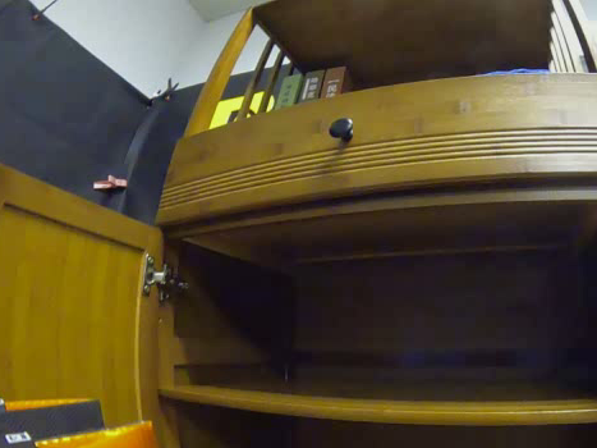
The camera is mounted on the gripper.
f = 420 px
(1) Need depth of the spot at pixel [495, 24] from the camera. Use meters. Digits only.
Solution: 0.672
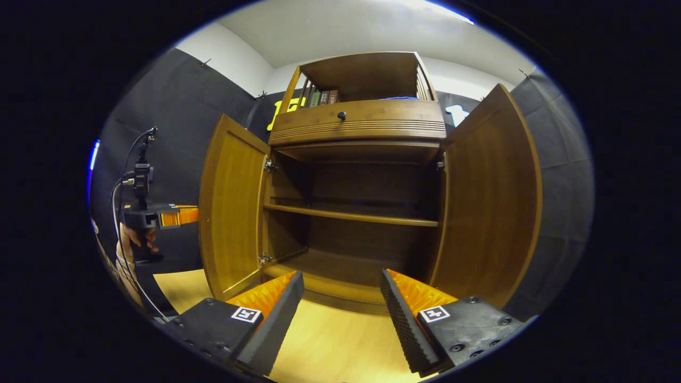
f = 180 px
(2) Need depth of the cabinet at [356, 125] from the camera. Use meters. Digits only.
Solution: 0.435
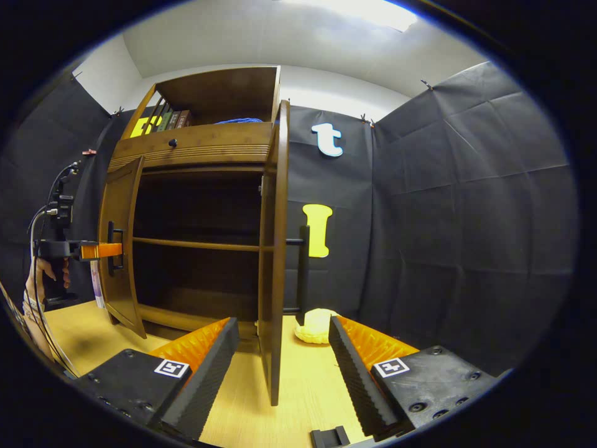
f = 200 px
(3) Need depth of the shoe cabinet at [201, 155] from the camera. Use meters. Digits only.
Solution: 0.454
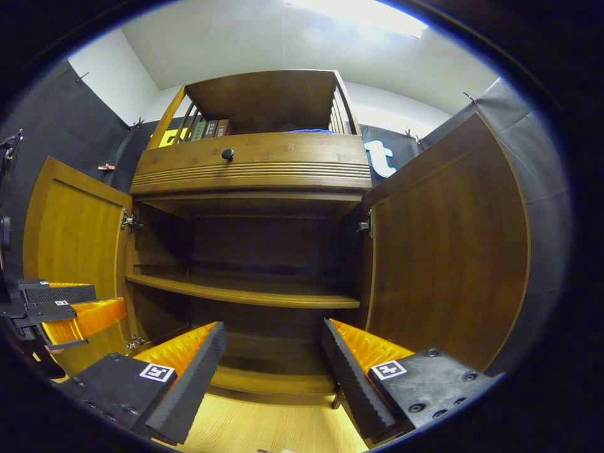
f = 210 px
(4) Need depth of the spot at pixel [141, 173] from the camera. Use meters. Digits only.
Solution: 0.361
